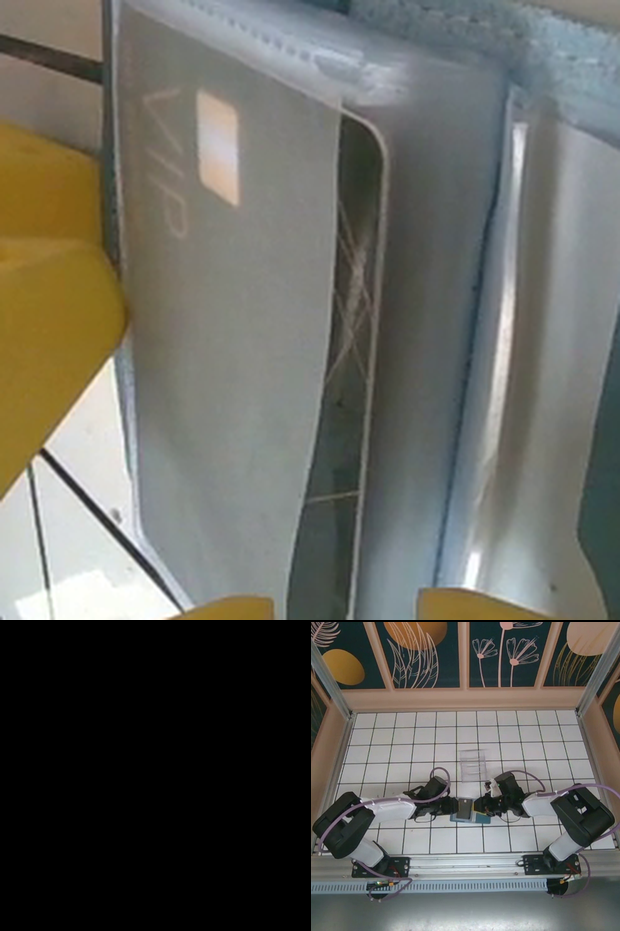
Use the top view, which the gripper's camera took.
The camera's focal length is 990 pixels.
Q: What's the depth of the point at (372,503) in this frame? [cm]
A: 9.6 cm
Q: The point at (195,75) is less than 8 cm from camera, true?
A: nope
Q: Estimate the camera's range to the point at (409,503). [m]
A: 0.097 m
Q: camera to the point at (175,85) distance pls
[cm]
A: 11.1 cm
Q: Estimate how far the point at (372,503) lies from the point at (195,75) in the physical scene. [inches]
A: 1.9 in
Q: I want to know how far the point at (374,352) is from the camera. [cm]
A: 8.9 cm
